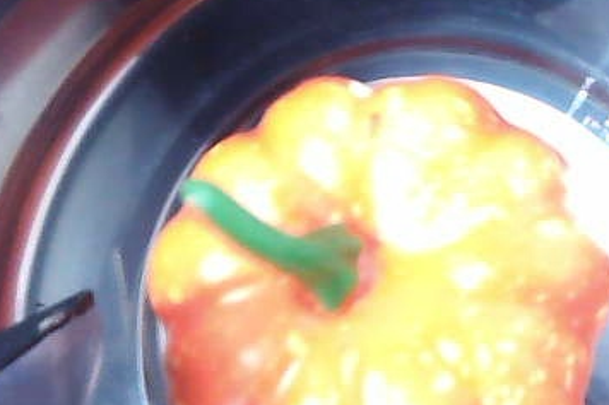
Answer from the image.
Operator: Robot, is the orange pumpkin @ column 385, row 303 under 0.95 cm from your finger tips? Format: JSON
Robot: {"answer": false}
